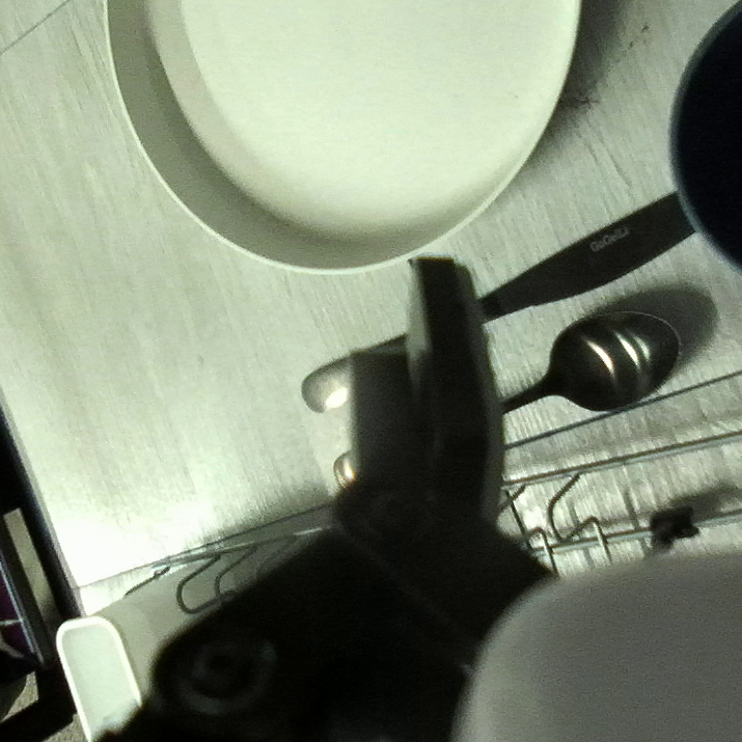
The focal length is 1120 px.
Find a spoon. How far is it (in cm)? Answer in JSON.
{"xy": [615, 350], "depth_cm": 44.8}
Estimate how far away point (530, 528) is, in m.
0.52
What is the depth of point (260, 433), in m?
0.59
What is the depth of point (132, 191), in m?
0.61
